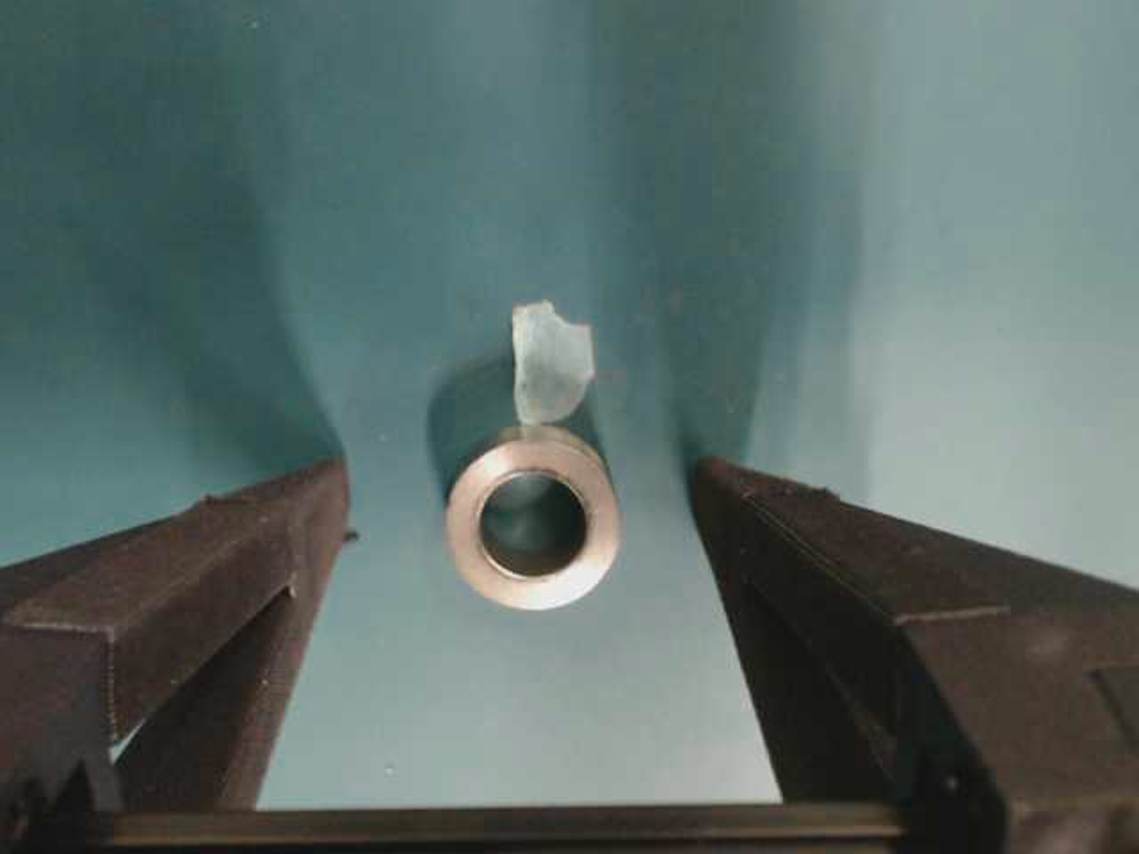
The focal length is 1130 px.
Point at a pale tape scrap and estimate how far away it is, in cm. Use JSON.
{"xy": [550, 363], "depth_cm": 14.7}
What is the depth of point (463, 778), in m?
0.161
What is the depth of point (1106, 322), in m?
0.147
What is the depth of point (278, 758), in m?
0.160
